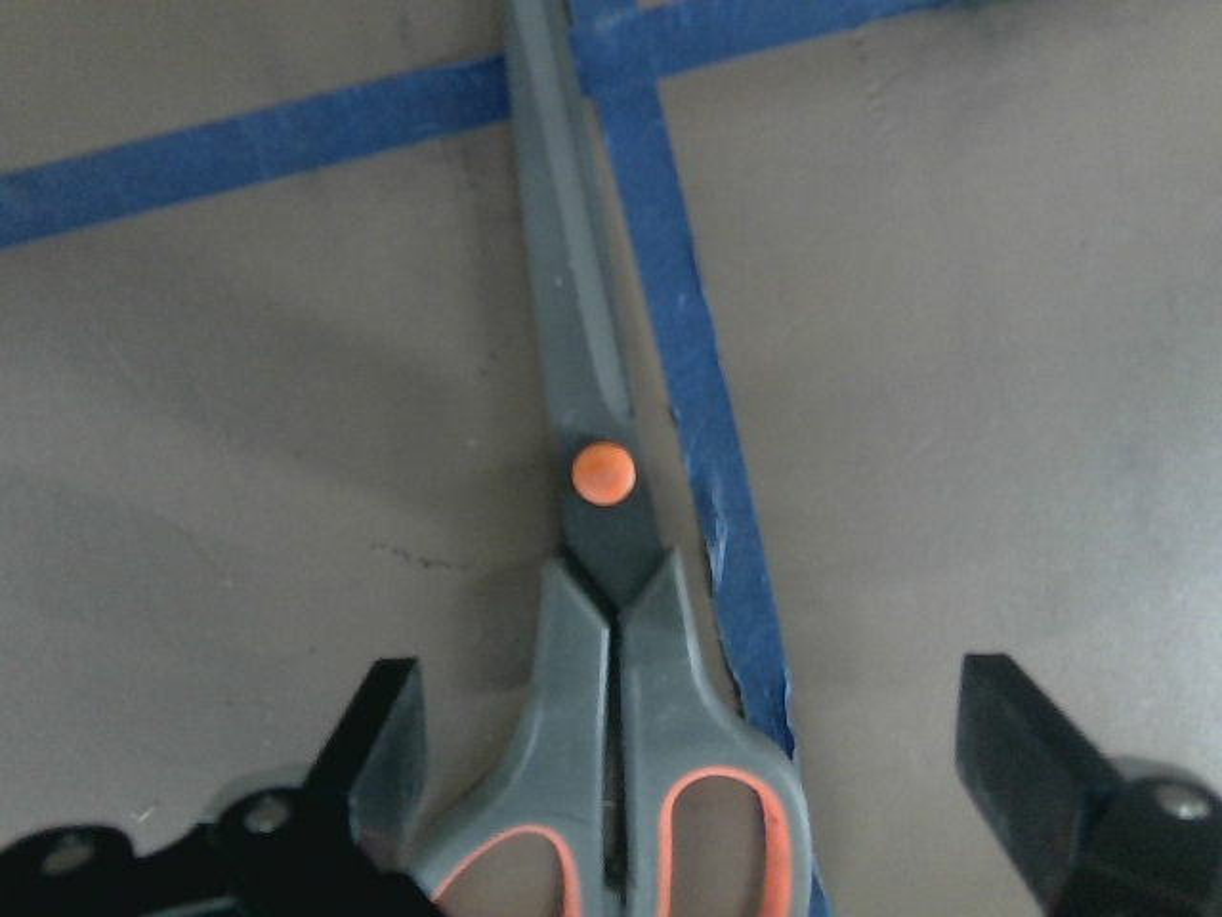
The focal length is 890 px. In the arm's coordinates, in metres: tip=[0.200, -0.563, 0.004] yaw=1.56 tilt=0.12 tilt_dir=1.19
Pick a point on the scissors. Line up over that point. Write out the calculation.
Scissors: at (606, 554)
Spot straight below the gripper: (691, 672)
Error right in the picture ~ -0.014 m
Error up in the picture ~ 0.023 m
Picture right, in the arm's axes = (cos(yaw), sin(yaw)) = (cos(1.56), sin(1.56)) = (0.011, 1.000)
Picture up, in the arm's axes = (-sin(yaw), cos(yaw)) = (-1.000, 0.011)
Move = error right * picture right + error up * picture up = -0.014 * (0.011, 1.000) + 0.023 * (-1.000, 0.011) = (-0.023, -0.014) m
Target = tip + move = (0.200, -0.563) + (-0.023, -0.014) = (0.177, -0.577) m
Distance to move = sqrt((-0.023)**2 + (-0.014)**2) = 0.027 m
Already lined up (within 0.02 m)? 0.027 >= 0.02, so no
